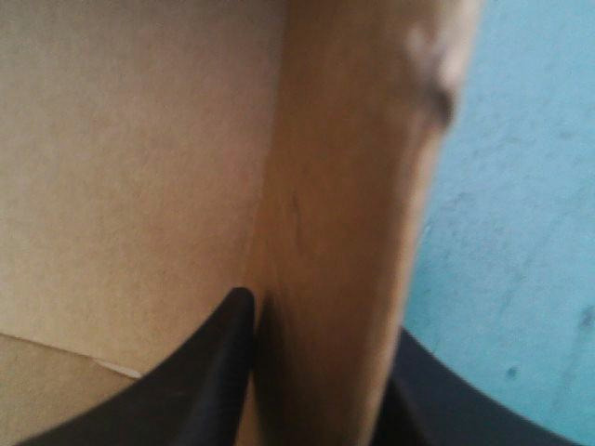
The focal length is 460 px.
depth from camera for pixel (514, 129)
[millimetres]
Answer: roughly 193 millimetres
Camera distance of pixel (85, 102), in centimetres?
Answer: roughly 20.7 centimetres
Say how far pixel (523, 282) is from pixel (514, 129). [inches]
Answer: roughly 2.5 inches
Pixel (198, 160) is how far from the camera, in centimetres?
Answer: roughly 20.3 centimetres
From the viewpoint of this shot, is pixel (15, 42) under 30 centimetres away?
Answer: yep
